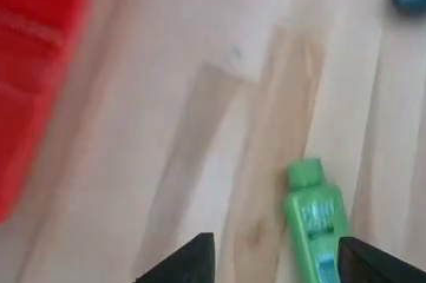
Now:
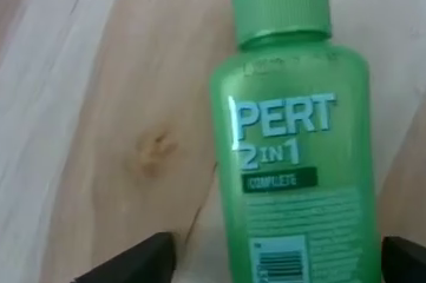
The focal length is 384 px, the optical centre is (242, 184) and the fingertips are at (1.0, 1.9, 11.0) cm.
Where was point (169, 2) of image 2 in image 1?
[258, 170]
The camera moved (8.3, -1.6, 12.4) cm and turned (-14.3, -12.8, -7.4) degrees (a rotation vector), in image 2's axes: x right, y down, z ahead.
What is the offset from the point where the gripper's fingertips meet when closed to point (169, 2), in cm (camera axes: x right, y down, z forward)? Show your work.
Same point in image 1: (258, 170)
Lens distortion: small
With the camera's turn undone = (258, 170) rotated by (14.3, 12.8, 7.4) degrees = (357, 77)
Disparity in x = 357 - 169 = 188 px
Pixels from centre = 357 - 242 = 115 px
Depth = (focal length · move right - pixels from centre · move ahead) / disparity = (384 · 8.3 - 115 · 12.4) / 188 = (3187.2 - 1426) / 188 = 1761.2 / 188 = 9.4 cm
Right of the camera = (x - centre x) · depth / focal length = (169 - 242) · 9.4 / 384 = -1.8 cm
Down from the camera = (y - centre y) · depth / focal length = (2 - 184) · 9.4 / 384 = -4.5 cm
From the fingertips = (right, down, depth) - fingertips = (-1.8, -4.5, 9.4) - (1.0, 1.9, 11.0) = (-2.8, -6.4, -1.6) cm
Between the fingers? no
